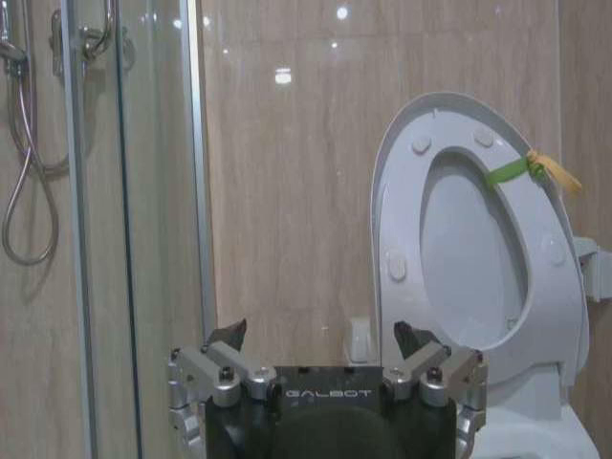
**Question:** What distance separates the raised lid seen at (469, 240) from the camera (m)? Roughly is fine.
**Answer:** Approx. 0.64 meters.

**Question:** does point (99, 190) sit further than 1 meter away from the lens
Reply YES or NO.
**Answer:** NO.

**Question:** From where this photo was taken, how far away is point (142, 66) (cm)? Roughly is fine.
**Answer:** Approx. 58 centimeters.

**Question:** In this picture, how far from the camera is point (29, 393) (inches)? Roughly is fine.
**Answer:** Approx. 33 inches.

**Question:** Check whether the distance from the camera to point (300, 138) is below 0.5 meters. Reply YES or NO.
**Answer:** NO.

